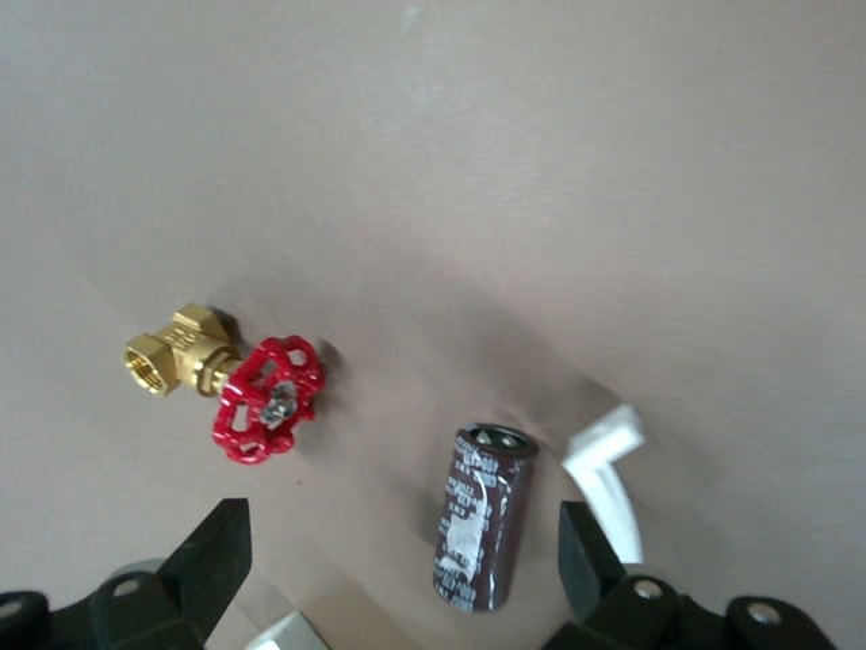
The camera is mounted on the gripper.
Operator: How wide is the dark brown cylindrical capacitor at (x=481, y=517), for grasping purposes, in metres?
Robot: roughly 0.028 metres
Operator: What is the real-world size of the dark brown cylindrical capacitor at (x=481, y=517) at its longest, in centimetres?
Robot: 6.7 centimetres, roughly.
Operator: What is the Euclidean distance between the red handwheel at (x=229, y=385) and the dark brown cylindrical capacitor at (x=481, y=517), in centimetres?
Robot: About 9.8 centimetres apart.
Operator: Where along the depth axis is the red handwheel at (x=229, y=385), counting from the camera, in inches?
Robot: Somewhere near 7.0 inches.
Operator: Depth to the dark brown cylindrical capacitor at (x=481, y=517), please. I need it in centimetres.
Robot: Roughly 18.1 centimetres from the viewpoint.
